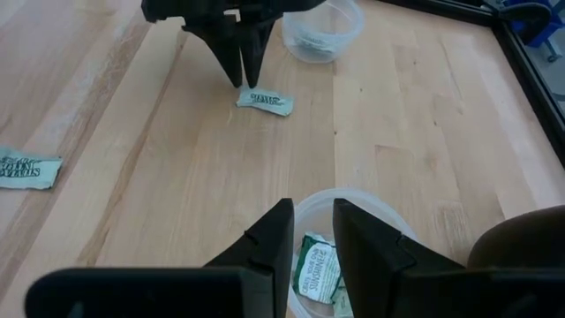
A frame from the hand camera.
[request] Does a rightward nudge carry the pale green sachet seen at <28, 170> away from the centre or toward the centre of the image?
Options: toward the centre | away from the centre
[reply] toward the centre
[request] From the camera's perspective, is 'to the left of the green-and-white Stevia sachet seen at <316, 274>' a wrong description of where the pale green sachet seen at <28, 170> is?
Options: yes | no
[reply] no
